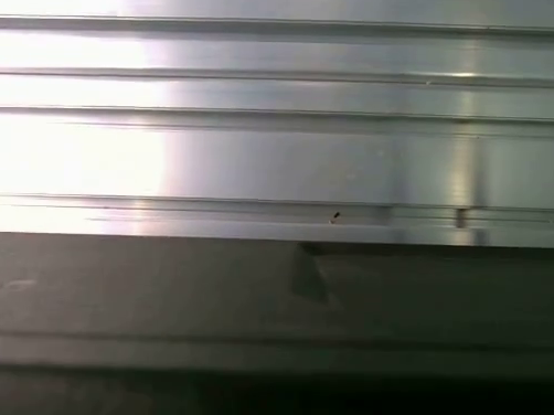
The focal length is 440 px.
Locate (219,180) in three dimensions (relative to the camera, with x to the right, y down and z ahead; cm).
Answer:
(-2.7, -1.2, 20.5)

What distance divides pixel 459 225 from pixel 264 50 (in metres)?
0.12

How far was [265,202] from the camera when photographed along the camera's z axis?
20.9cm

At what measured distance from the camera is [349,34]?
195 mm

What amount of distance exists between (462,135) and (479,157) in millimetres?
13

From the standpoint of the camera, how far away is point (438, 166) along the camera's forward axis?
20.4 centimetres

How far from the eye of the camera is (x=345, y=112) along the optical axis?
0.20 meters

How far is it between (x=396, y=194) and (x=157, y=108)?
0.12 m

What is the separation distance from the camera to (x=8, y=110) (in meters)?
0.21

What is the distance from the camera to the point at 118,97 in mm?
204

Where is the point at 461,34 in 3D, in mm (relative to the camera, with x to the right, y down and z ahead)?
(81, -76, 192)

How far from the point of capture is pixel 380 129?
0.666 feet

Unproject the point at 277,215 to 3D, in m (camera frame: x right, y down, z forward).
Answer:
(0.000, 0.004, 0.211)

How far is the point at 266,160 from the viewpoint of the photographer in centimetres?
20.4

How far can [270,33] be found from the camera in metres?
0.20

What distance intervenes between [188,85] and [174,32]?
23 mm

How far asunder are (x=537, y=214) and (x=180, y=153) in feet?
0.56

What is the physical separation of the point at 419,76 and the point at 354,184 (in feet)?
0.18
